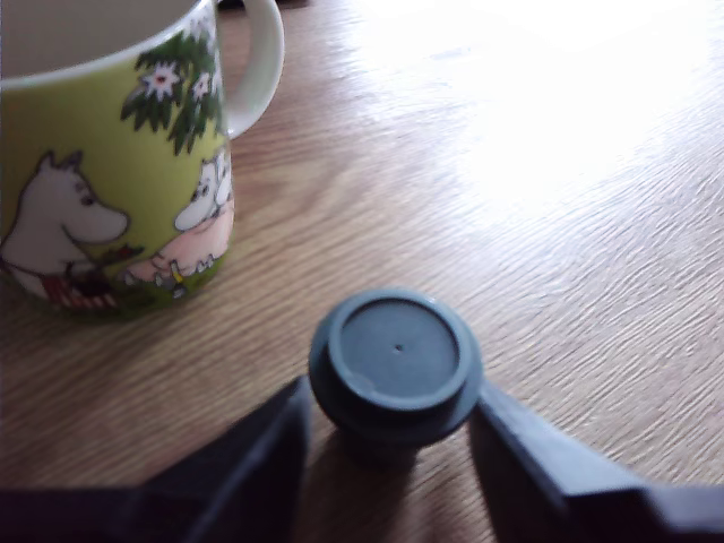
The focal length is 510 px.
Depth comparison between pixel (671, 364) and pixel (147, 498): which is farther?
Answer:
I'd go with pixel (671, 364).
Depth comparison between pixel (24, 42) and pixel (619, 272): which is farther?
Answer:
I'd go with pixel (619, 272).
Depth comparison between pixel (439, 210) and pixel (622, 98): which is farther?
Answer:
I'd go with pixel (622, 98).
Is pixel (527, 491) in excess of 60 millimeters from the lens? Return a boolean.
Answer:
true
